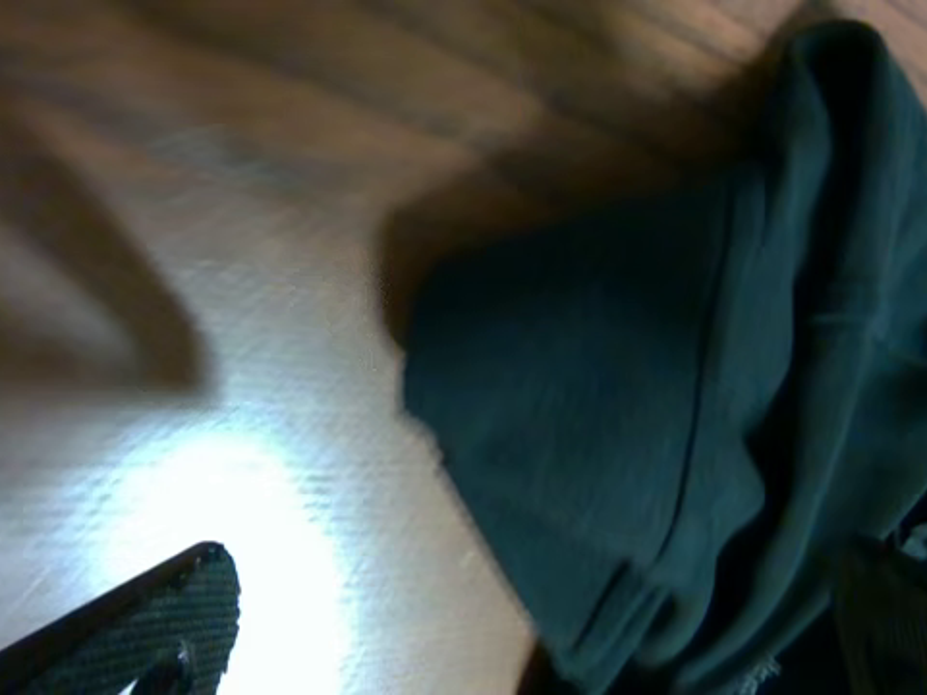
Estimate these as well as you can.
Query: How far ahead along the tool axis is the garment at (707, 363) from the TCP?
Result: About 3.6 cm.
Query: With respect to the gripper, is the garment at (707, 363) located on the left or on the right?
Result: Pretty sure it's right.
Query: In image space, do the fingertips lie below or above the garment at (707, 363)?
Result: In the picture, the fingertips are below the garment at (707, 363).
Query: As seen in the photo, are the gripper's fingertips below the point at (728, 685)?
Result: No.
